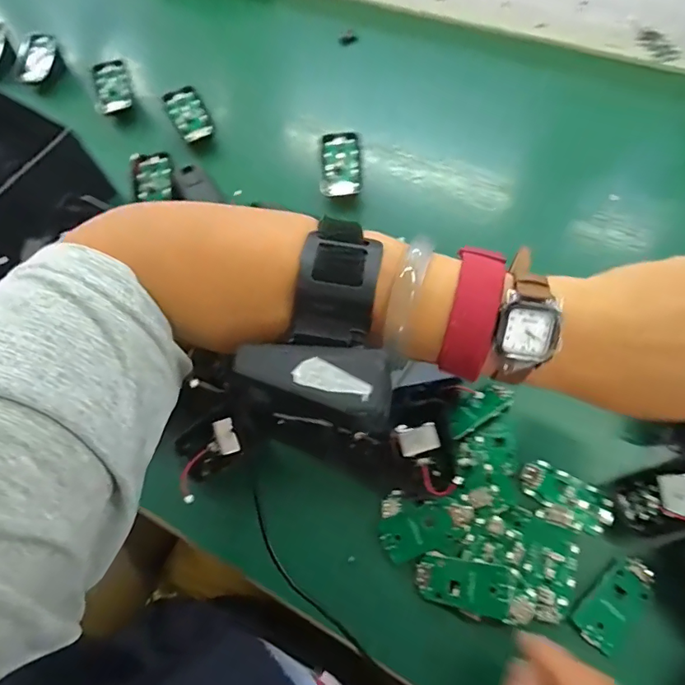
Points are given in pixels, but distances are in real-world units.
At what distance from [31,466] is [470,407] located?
30.0cm

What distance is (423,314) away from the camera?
205 millimetres

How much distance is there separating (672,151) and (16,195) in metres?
0.752

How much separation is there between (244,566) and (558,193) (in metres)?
0.665

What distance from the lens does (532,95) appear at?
66.8 cm

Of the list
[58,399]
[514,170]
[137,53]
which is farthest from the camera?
[137,53]

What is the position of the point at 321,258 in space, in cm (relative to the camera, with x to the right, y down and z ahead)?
(-0.9, -3.6, 19.7)

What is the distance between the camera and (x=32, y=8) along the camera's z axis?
1134 mm

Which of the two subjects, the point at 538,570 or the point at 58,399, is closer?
the point at 58,399

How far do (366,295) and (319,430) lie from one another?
0.634ft

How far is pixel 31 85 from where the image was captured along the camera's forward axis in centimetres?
62.6

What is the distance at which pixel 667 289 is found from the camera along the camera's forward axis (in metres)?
0.191

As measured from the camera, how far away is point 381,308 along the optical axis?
0.667 feet

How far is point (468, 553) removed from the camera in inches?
12.74

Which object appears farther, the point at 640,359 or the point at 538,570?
the point at 538,570

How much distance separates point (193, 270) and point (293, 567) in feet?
0.785

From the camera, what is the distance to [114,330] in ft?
0.607

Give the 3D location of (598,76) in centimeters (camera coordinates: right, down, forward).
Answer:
(34.0, -35.3, 60.6)

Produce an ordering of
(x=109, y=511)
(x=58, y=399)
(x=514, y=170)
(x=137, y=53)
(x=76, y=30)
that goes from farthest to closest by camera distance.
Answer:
1. (x=137, y=53)
2. (x=76, y=30)
3. (x=514, y=170)
4. (x=109, y=511)
5. (x=58, y=399)

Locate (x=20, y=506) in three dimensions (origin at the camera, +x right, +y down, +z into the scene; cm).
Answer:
(-10.4, 5.3, 14.7)

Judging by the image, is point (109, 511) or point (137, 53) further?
point (137, 53)

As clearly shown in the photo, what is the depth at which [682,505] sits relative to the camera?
31.9 centimetres

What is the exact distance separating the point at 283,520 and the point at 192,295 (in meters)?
0.214
